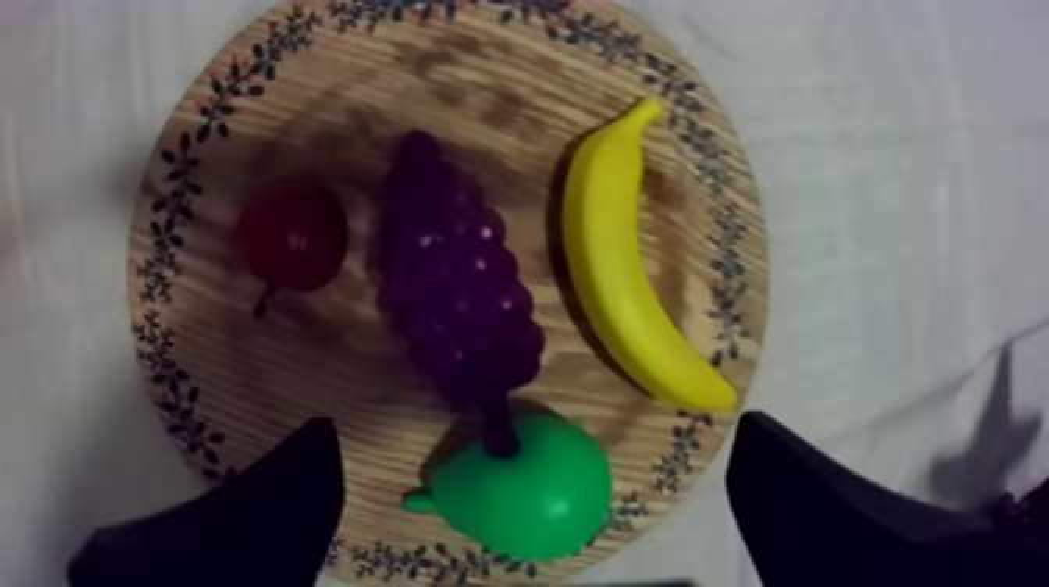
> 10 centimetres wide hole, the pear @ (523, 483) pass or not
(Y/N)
Y
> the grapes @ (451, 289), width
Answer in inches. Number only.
2.2
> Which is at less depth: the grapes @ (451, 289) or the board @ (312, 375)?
grapes
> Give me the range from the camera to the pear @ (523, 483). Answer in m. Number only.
0.240
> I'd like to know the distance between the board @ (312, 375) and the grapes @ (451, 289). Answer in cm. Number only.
9.7
